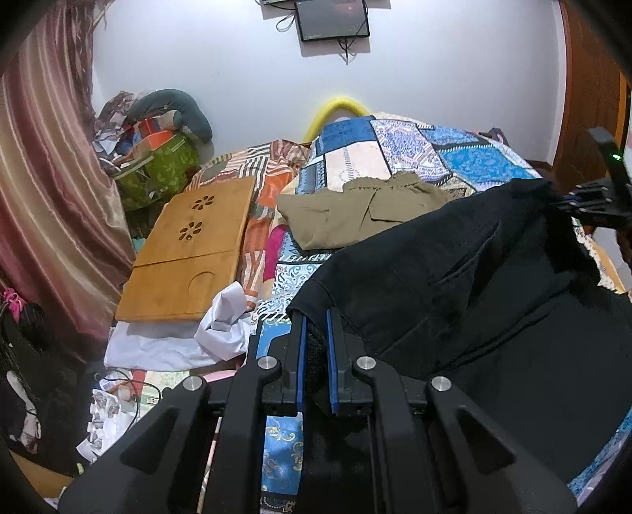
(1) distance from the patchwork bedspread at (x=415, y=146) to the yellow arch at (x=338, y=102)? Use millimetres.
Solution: 945 millimetres
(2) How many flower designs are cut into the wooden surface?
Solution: Two
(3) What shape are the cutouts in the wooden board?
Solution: Flower-shaped
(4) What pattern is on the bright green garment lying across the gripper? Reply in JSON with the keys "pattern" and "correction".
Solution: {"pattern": "none", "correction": "The garment across the gripper is plain black, not bright green."}
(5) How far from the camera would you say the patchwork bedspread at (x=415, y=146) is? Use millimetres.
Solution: 620 millimetres
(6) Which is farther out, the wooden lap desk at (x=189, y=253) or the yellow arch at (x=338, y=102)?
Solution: the yellow arch
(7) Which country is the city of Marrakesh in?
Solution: Marrakesh is in Morocco.
